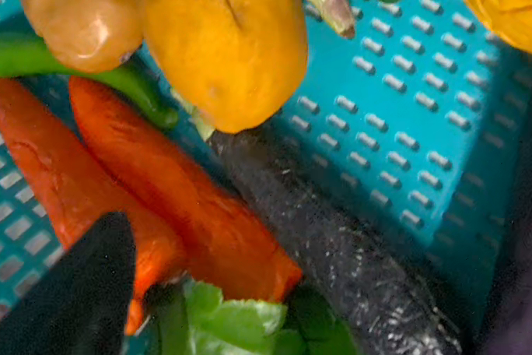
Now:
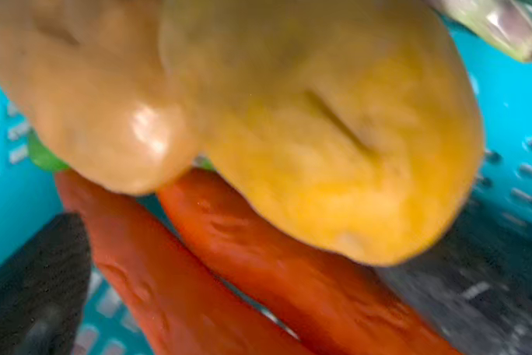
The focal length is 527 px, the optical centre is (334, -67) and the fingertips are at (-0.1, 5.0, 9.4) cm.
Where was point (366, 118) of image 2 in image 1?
[243, 6]
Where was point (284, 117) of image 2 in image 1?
out of view
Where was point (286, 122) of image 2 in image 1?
out of view
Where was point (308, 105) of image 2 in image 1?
out of view
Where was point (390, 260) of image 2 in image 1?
[233, 126]
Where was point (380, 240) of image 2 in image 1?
[231, 94]
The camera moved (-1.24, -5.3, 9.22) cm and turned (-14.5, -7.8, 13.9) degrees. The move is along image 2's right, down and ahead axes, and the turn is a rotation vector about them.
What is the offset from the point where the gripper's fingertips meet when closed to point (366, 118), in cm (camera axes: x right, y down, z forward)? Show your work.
Same point in image 1: (243, 6)
Lens distortion: small
With the camera's turn undone = (243, 6) rotated by (14.5, 7.8, -13.9) degrees = (319, -116)
Shift in y = -116 - 118 = -234 px
Pixels from centre = -116 - (-67) = -49 px
Depth = (focal length * move down - pixels from centre * move ahead) / shift = (527 * (-5.3) - (-49) * 9.22) / (-234) = (-2793.1 - (-451.78)) / (-234) = -2341.32 / (-234) = 10.0 cm
Right of the camera: about 0.6 cm
Down from the camera: about 3.3 cm
Offset = (right, down, depth) - fingertips = (0.6, 3.3, 10.0) - (-0.1, 5.0, 9.4) = (0.7, -1.7, 0.6) cm
If I closed now, would that point be between the fingertips? maybe
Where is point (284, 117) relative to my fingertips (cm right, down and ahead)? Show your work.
Same point in image 1: out of view, so can't triangulate
Depth by eye: about 9.8 cm
Right of the camera: about -0.9 cm
Down from the camera: about 3.2 cm
Offset = (right, down, depth) - fingertips = (-0.9, 3.2, 9.8) - (-0.1, 5.0, 9.4) = (-0.8, -1.8, 0.4) cm
If I closed now, would that point be between the fingertips? maybe
